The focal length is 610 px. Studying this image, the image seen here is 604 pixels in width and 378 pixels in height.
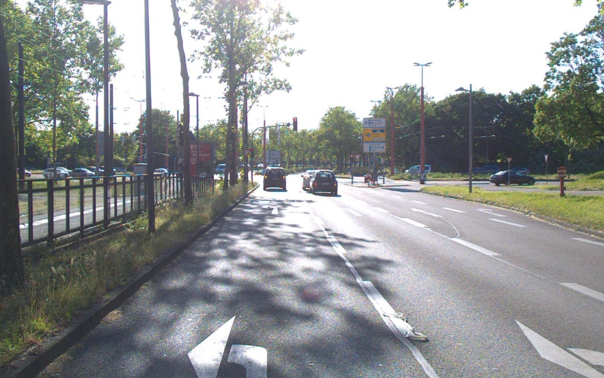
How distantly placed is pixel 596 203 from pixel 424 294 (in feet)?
51.4

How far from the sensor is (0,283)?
19.9ft

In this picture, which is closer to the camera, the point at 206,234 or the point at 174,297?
the point at 174,297

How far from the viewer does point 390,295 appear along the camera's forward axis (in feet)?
25.2

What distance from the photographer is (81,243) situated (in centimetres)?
976

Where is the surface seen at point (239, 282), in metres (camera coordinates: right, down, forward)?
(-0.86, 1.22, 8.30)

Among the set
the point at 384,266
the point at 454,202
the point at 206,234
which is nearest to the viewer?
the point at 384,266

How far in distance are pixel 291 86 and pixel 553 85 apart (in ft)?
66.7

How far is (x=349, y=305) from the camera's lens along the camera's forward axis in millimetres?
6964

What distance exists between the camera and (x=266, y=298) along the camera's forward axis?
735 cm

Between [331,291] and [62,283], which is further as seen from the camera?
[331,291]

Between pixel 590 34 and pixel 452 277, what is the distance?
42963mm

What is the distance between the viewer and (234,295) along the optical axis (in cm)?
748

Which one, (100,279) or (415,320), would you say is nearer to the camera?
(415,320)

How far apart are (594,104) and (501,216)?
101ft

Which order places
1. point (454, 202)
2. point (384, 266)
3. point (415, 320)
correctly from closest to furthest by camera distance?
point (415, 320) → point (384, 266) → point (454, 202)

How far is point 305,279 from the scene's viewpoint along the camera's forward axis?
8.62 m

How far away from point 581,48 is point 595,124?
5.83 m

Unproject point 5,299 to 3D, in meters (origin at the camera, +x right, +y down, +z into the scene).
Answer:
(-2.80, 0.99, 5.72)

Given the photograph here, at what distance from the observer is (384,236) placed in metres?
14.7

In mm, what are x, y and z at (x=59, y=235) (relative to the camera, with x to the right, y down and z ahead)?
(-3716, 686, 9265)

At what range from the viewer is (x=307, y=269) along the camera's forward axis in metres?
9.63

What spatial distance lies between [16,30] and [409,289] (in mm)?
37551
